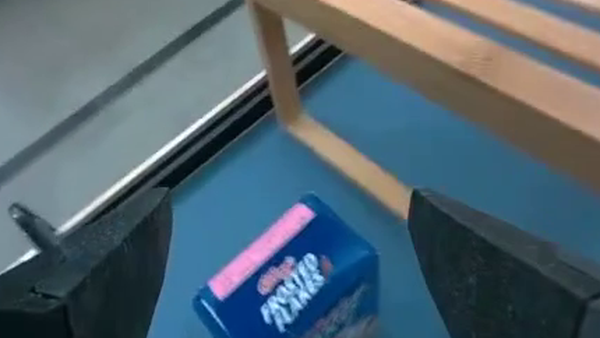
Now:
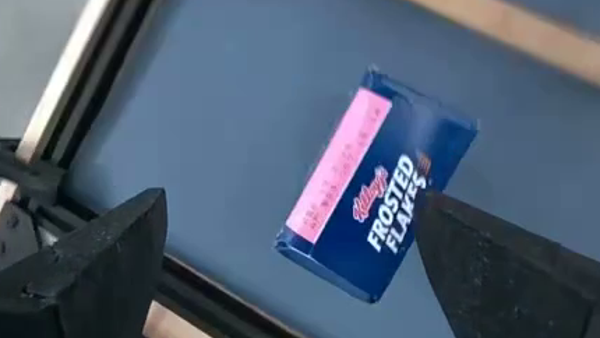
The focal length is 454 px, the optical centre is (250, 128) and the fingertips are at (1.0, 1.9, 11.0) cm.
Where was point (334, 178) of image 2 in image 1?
[255, 256]
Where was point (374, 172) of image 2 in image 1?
[284, 259]
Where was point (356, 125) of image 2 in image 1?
[285, 224]
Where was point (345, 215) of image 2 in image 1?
[251, 285]
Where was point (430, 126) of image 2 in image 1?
[338, 241]
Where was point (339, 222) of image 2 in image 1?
[246, 290]
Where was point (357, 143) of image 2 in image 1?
[281, 235]
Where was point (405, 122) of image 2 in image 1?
[321, 233]
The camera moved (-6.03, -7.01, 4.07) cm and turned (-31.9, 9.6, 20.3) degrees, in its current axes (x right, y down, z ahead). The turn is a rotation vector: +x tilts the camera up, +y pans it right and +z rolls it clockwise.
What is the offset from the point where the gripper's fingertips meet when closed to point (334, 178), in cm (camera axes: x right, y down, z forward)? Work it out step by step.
Match in image 1: (255, 256)
Lens distortion: small
Without the rotation = (255, 256) rotated by (31.9, -9.6, -20.3) degrees = (177, 6)
Parallax in y = 6 - 178 = -172 px
Pixels from centre = 6 - 128 = -122 px
Depth = (focal length * move down - pixels from centre * move ahead) / parallax = (454 * (-7.01) - (-122) * 4.07) / (-172) = (-3182.54 - (-496.54)) / (-172) = -2686 / (-172) = 15.6 cm
Right of the camera = (x - centre x) * depth / focal length = (334 - 250) * 15.6 / 454 = 2.9 cm
Down from the camera = (y - centre y) * depth / focal length = (178 - 128) * 15.6 / 454 = 1.7 cm
Offset = (right, down, depth) - fingertips = (2.9, 1.7, 15.6) - (1.0, 1.9, 11.0) = (1.9, -0.2, 4.6) cm
Is that point where the fingertips would close? no
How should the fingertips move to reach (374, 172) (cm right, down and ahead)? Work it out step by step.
Match in image 1: (284, 259)
Lens distortion: small
Without the rotation = (284, 259) rotated by (31.9, -9.6, -20.3) degrees = (205, -2)
Parallax in y = -2 - 172 = -174 px
Pixels from centre = -2 - 128 = -130 px
Depth = (focal length * move down - pixels from centre * move ahead) / parallax = (454 * (-7.01) - (-130) * 4.07) / (-174) = (-3182.54 - (-529.1)) / (-174) = -2653.44 / (-174) = 15.2 cm
Right of the camera = (x - centre x) * depth / focal length = (374 - 250) * 15.2 / 454 = 4.2 cm
Down from the camera = (y - centre y) * depth / focal length = (172 - 128) * 15.2 / 454 = 1.5 cm
Offset = (right, down, depth) - fingertips = (4.2, 1.5, 15.2) - (1.0, 1.9, 11.0) = (3.2, -0.4, 4.2) cm
Is that point where the fingertips would close? no
